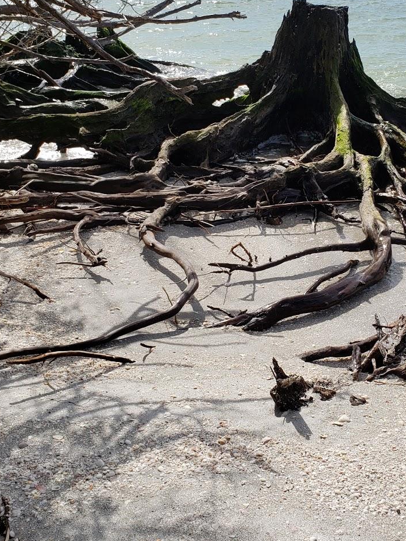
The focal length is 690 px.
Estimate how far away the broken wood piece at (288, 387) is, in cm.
363.5
